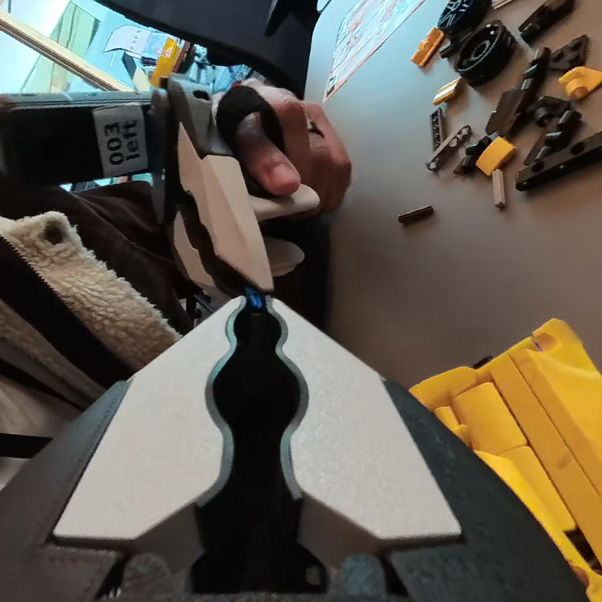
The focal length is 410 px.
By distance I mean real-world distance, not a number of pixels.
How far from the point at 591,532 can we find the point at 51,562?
123mm

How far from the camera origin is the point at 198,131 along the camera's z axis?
0.590 ft

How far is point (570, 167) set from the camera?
8.19 inches

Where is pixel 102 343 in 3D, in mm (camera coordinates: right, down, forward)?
(-145, 33, 283)

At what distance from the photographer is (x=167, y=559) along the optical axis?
0.199 ft

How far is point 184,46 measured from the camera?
10.427 feet

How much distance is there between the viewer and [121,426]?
7.8cm

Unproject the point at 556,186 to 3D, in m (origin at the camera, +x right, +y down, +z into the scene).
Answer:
(0.116, -0.050, 0.215)

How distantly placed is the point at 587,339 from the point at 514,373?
5.4 cm

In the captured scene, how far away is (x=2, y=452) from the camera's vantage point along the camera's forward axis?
23.9 cm

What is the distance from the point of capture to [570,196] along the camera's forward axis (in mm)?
207

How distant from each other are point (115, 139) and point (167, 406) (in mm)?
212

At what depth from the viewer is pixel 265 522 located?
0.815ft

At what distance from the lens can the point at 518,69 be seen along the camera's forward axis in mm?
268

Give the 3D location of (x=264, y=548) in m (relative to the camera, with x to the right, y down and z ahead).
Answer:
(-0.025, 0.156, 0.240)
